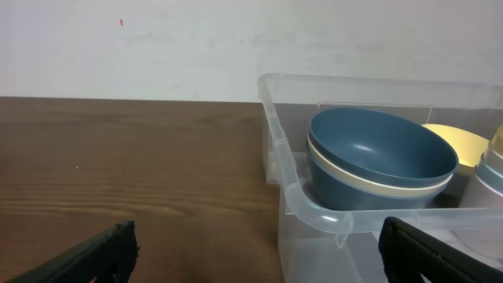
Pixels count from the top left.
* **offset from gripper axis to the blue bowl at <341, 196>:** 4 in right and 4 in down.
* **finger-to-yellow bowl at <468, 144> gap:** 17 in.
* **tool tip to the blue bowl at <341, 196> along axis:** 6 in.
